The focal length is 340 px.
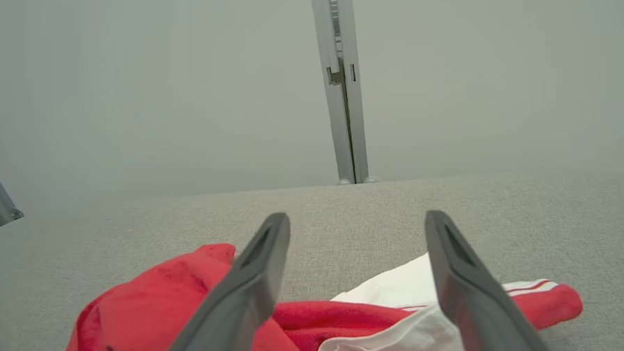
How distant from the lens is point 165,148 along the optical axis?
0.884 m

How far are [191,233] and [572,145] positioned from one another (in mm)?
757

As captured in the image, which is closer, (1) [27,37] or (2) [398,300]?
(2) [398,300]

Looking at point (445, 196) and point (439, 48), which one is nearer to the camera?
point (445, 196)

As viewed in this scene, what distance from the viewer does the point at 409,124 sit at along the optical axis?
73.9cm

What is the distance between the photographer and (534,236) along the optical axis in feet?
1.059

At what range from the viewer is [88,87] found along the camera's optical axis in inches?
33.60

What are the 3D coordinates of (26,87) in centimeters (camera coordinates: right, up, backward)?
(-68.6, 21.2, -88.4)

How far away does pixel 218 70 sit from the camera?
776 millimetres

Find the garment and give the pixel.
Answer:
(164, 334)

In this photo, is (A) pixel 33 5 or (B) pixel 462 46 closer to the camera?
(B) pixel 462 46

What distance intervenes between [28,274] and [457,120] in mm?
750

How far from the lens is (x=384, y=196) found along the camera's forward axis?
45.9 cm

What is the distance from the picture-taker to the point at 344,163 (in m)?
0.814

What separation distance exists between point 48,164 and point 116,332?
956 mm

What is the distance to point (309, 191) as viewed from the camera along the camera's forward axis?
0.519 m

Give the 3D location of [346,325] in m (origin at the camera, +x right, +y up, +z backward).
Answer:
(0.022, -0.093, -0.205)

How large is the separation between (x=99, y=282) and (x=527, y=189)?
0.517 metres
